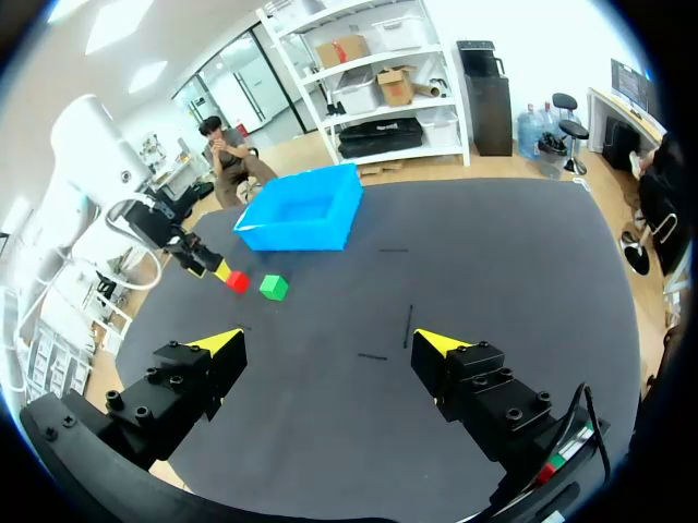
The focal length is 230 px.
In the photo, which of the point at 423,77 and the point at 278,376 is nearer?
the point at 278,376

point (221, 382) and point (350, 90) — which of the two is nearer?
point (221, 382)

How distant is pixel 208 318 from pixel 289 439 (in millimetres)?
294

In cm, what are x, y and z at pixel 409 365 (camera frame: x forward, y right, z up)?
(22.9, 8.2, -12.6)

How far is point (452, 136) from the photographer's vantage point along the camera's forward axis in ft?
4.715

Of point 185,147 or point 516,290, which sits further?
point 185,147

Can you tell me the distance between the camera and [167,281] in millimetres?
578

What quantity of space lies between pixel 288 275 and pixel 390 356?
0.748ft

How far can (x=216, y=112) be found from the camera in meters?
3.461

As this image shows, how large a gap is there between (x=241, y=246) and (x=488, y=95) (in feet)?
6.059

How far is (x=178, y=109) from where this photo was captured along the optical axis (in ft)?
11.315

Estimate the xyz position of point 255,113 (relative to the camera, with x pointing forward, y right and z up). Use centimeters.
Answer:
(340.7, -144.5, 250.9)

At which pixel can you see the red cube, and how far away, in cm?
(238, 281), 40.3 cm

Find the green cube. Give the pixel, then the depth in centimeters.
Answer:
(274,286), 35.3 centimeters

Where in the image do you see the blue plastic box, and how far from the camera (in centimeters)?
(302, 208), 51.5 centimeters

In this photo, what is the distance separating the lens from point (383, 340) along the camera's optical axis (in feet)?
0.858

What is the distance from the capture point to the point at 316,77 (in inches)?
51.03

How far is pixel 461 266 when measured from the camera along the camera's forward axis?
28.1 centimetres

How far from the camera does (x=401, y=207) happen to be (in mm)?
401

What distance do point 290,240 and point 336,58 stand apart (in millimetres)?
1563
